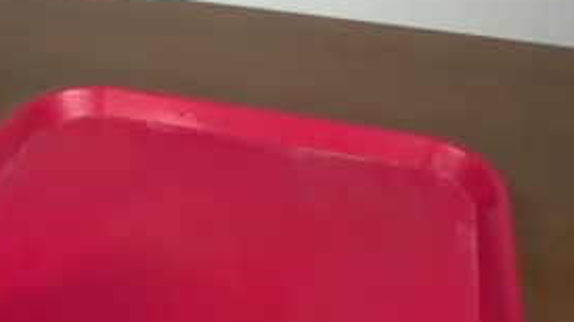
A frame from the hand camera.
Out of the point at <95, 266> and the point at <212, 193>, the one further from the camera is the point at <212, 193>.
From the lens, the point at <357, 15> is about 24.6 inches away.
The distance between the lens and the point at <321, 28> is 24.0 inches.
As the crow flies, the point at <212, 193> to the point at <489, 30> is 13.4 inches.
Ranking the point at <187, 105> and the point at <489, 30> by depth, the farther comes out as the point at <489, 30>.
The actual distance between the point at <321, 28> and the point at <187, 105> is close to 8.0 inches.
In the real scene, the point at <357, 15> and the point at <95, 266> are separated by 14.8 inches, point to point.
